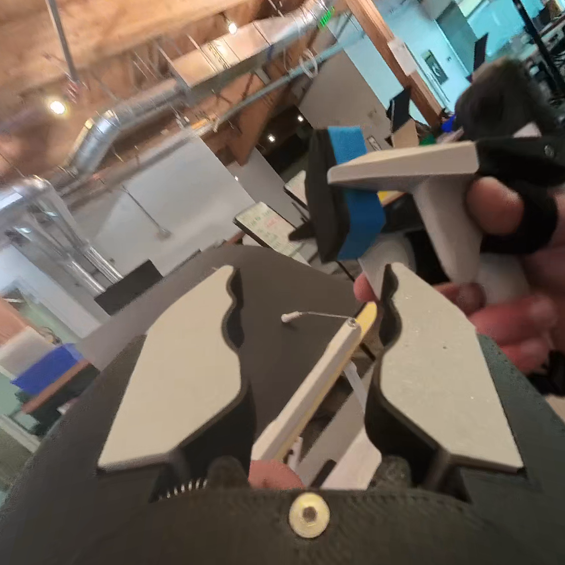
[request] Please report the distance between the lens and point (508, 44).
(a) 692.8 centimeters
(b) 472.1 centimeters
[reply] b
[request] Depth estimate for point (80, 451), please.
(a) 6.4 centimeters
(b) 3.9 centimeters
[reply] a
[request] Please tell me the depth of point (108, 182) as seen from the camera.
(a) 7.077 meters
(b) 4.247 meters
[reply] b
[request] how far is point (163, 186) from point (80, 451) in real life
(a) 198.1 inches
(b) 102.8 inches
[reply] a
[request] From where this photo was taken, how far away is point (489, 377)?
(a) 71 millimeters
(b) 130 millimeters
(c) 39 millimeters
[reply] a
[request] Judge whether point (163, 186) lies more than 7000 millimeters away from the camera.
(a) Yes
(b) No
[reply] b
